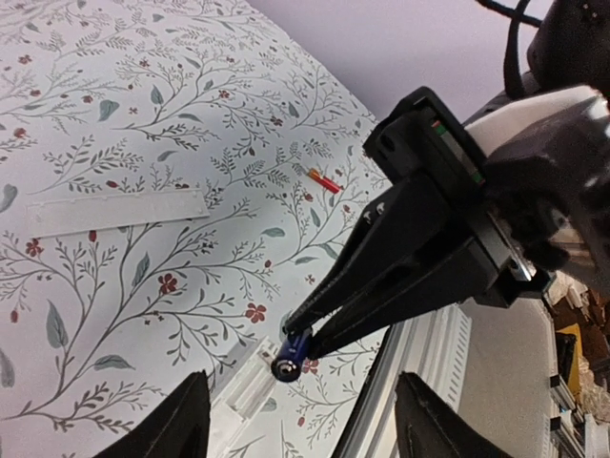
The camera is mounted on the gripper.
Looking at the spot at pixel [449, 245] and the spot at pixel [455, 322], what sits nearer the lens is the spot at pixel [449, 245].
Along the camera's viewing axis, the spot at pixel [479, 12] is 45 cm out.
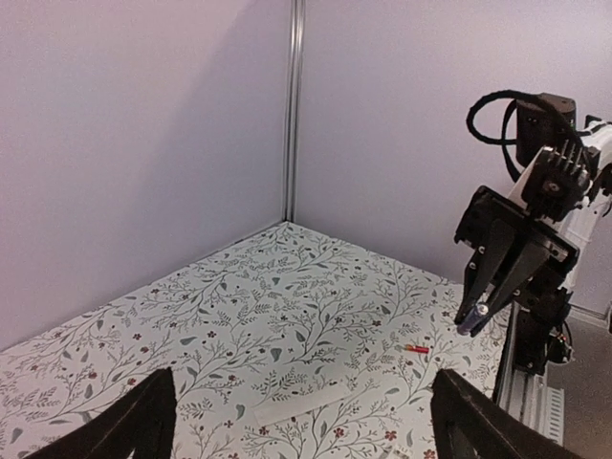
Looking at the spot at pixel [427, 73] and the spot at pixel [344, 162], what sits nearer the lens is the spot at pixel [427, 73].
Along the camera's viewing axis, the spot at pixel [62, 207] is 49 cm out.
